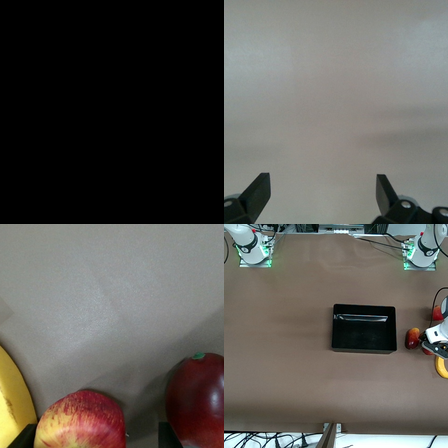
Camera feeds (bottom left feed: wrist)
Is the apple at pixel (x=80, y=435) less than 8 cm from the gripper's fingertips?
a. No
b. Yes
b
